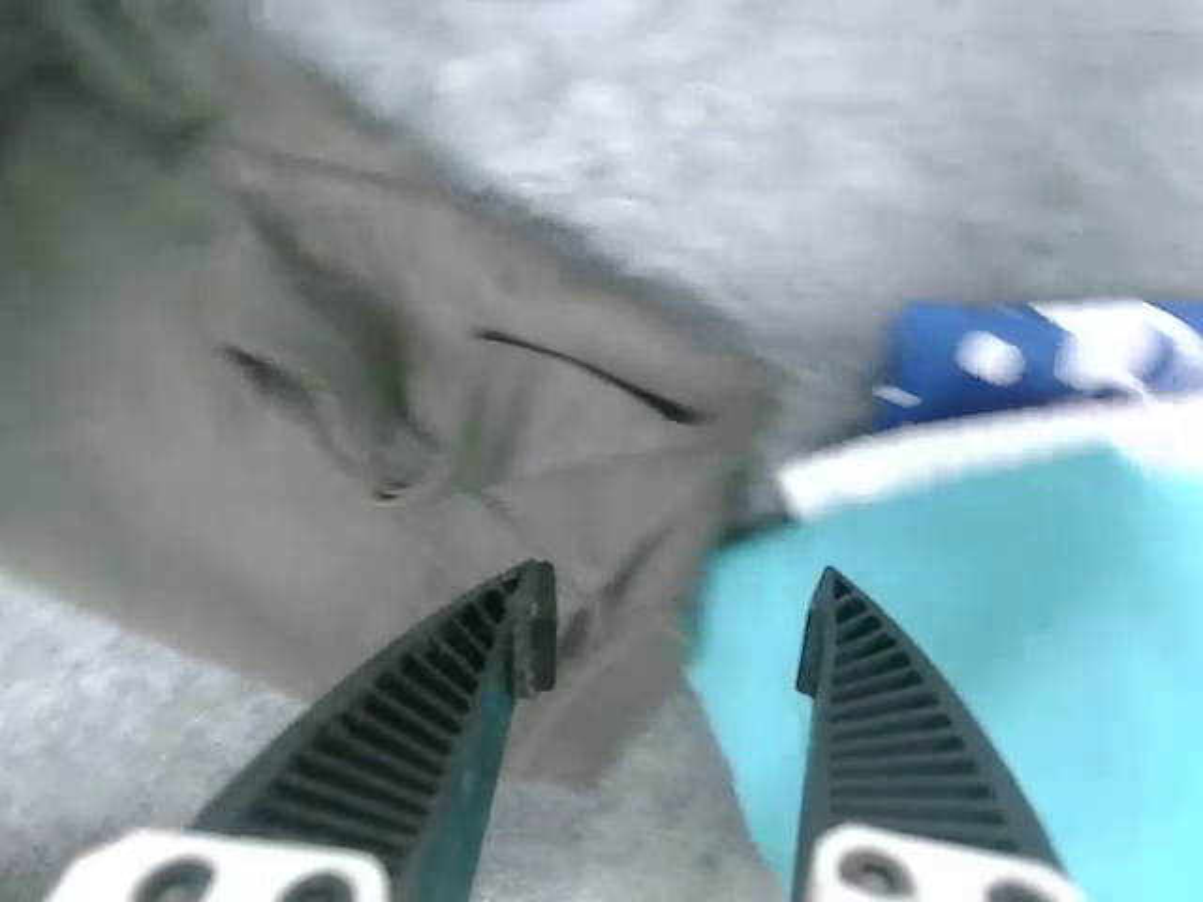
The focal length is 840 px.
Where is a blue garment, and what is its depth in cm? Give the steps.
Pixel: (1053, 359)
Edges: (1035, 304), (1037, 406)
Apparent size = sqrt((1037 - 1035)^2 + (406 - 304)^2) = 102 px
True size ≈ 2.6 cm
Distance = focal length * true size / apparent size = 840 * 2.6 / 102 = 21.4 cm
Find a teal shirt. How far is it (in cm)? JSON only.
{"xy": [940, 622], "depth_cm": 18.2}
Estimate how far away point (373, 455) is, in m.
0.22
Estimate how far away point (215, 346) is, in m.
0.21
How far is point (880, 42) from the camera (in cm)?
20.7
